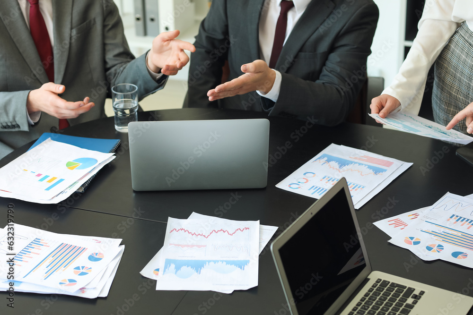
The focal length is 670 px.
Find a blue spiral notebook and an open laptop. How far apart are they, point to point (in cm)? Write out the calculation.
Blue spiral notebook: at (83, 144), depth ≈ 167.6 cm
Open laptop: at (199, 154), depth ≈ 148.8 cm
Gap in the image plane ≈ 30.4 cm
Depth gap = 167.6 - 148.8 = 18.8 cm
Distance = sqrt(gap in the image plane^2 + depth gap^2) = sqrt(30.4^2 + 18.8^2) = 35.7 cm
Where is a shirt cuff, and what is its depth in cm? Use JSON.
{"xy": [274, 88], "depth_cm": 183.8}
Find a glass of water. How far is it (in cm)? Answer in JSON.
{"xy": [125, 105], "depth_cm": 179.8}
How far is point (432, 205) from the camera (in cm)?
144.4
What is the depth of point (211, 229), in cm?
137.8
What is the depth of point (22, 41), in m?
1.90
